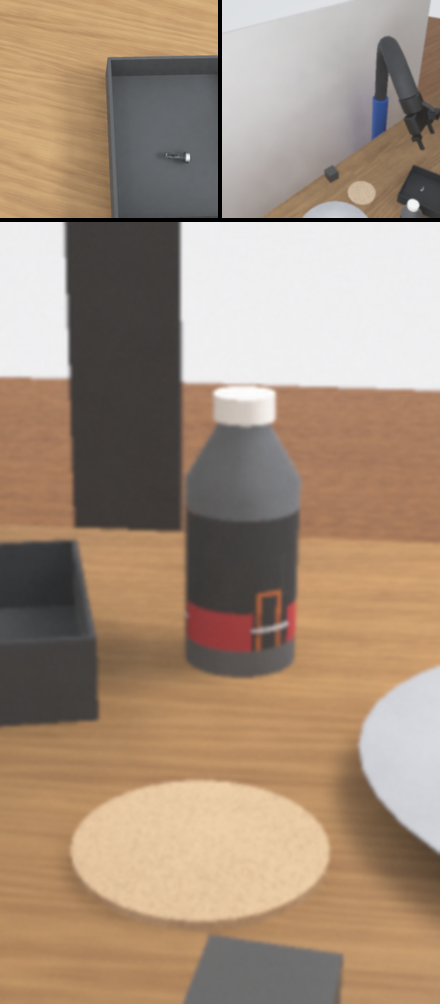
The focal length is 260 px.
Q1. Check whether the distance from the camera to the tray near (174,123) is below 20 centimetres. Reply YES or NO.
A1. NO.

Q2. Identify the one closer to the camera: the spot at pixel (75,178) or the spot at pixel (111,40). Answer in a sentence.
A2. Between the spot at pixel (111,40) and the spot at pixel (75,178), the nearer to the camera turns out to be the spot at pixel (75,178).

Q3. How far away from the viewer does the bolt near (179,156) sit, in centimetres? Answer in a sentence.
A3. Looking through the camera, the bolt near (179,156) is about 25.7 centimetres away.

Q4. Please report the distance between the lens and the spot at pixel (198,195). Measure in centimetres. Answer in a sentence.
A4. The range from the camera to the spot at pixel (198,195) is 25.6 centimetres.

